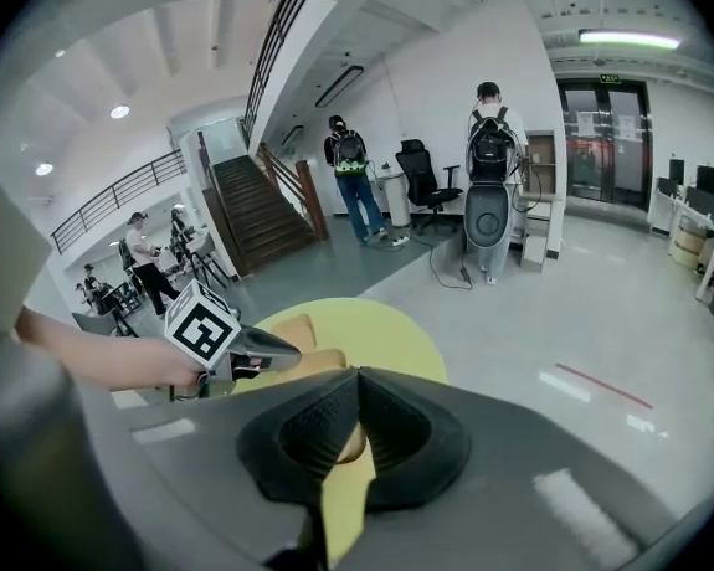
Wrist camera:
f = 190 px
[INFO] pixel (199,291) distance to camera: 7 in
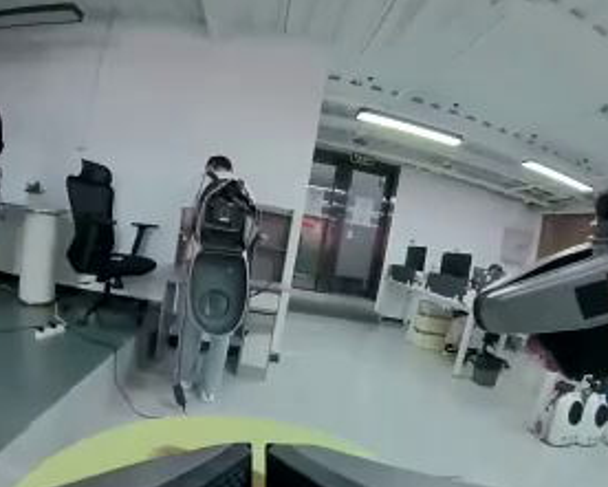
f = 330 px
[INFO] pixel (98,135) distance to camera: 96 in
